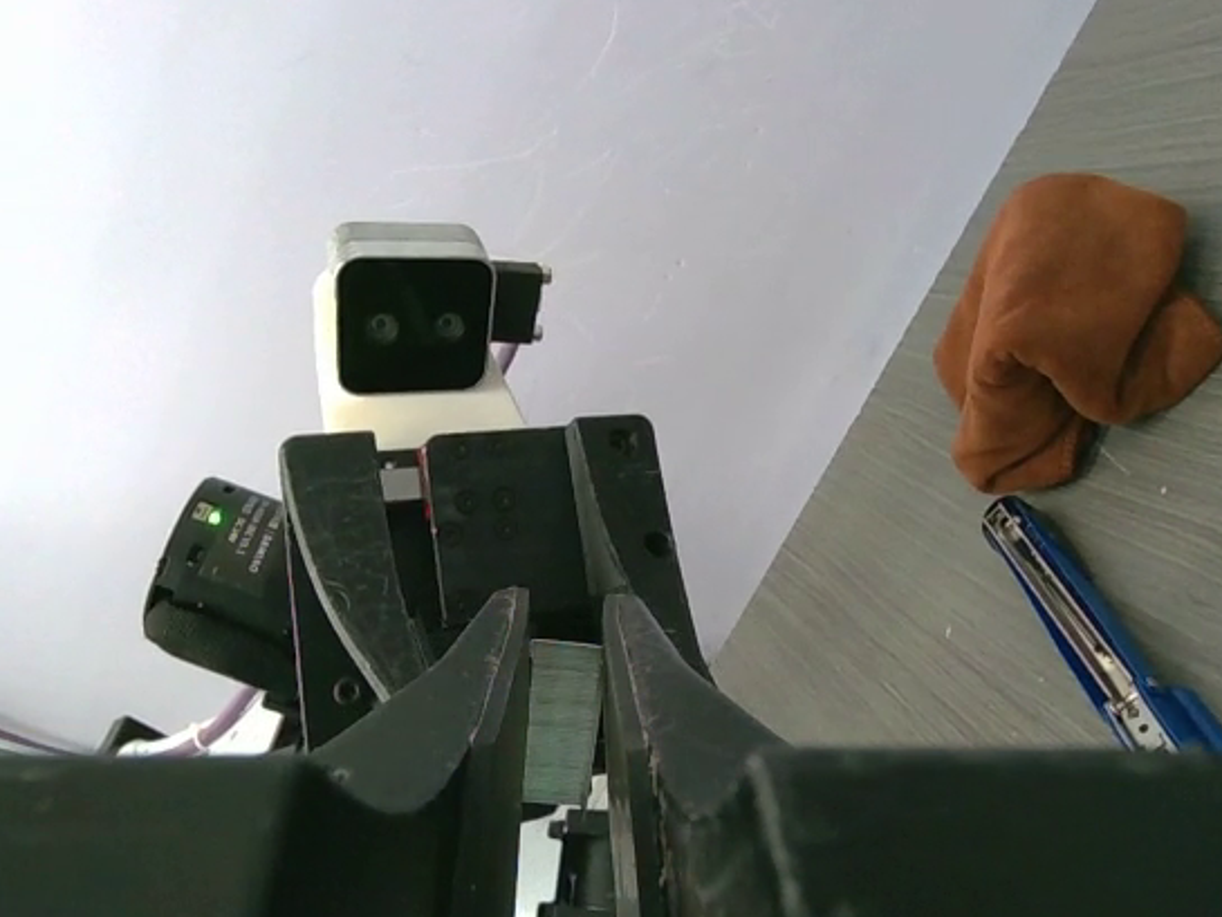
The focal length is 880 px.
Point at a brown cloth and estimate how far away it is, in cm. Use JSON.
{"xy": [1072, 332], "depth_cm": 41.2}
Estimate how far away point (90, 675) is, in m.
0.74
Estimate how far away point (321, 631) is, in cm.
20.4
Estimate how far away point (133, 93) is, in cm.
59.6
